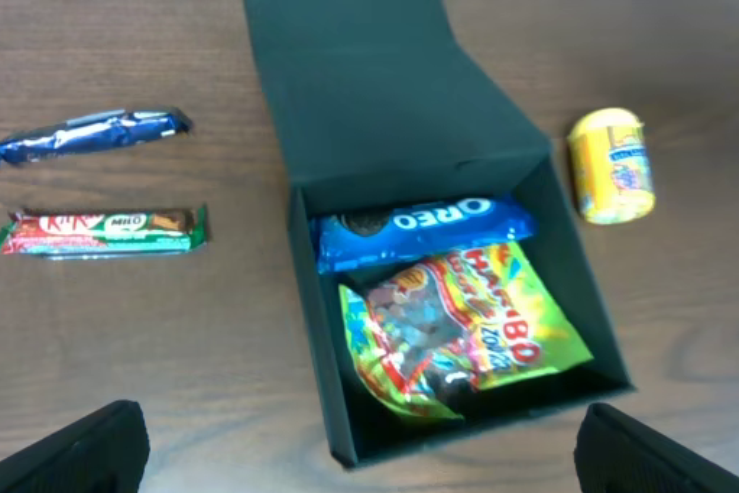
> Please tell me how long the small yellow canister is.
Options: 1.8 in | 3.9 in | 0.4 in | 0.8 in
3.9 in
> Any idea how wide the green packet at [459, 327] is?
Options: 0.9 in | 1.9 in | 4.1 in | 8.9 in
4.1 in
> How far away from the viewer does the dark-blue glossy plastic snack packet at [114, 129] sit?
Options: 13.9 in | 21.1 in
13.9 in
